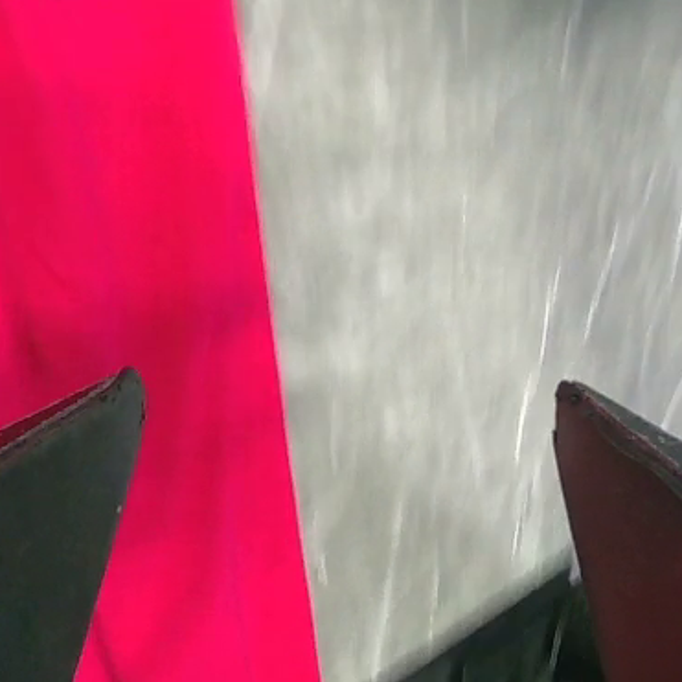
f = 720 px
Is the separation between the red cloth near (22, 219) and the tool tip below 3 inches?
no
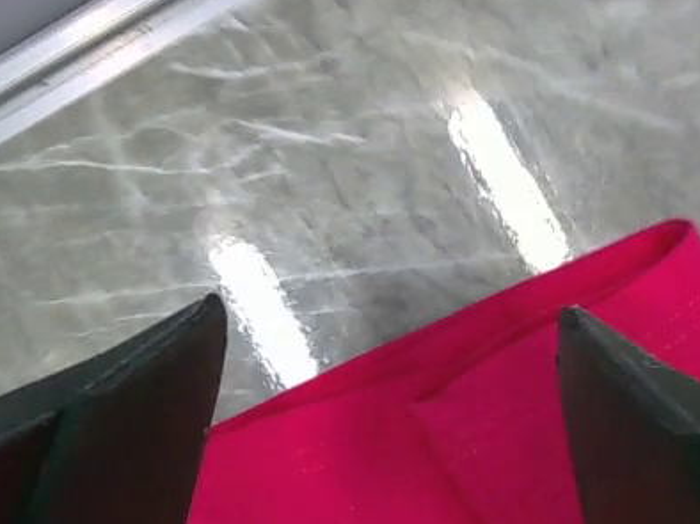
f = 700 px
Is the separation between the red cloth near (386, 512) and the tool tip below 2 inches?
no
